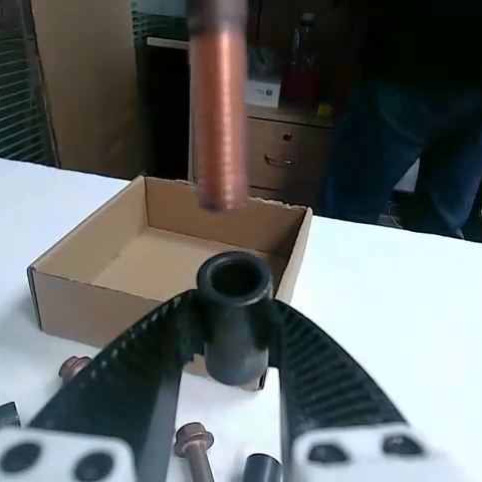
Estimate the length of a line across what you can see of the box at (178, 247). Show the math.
True size ≈ 21.3 cm
Edge pixels: (31, 284), (312, 215)
Size in the image = √((312 − 31)² + (284 − 215)²) = 289 px
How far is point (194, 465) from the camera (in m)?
0.221
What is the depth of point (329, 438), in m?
0.078
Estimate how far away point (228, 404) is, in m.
0.258
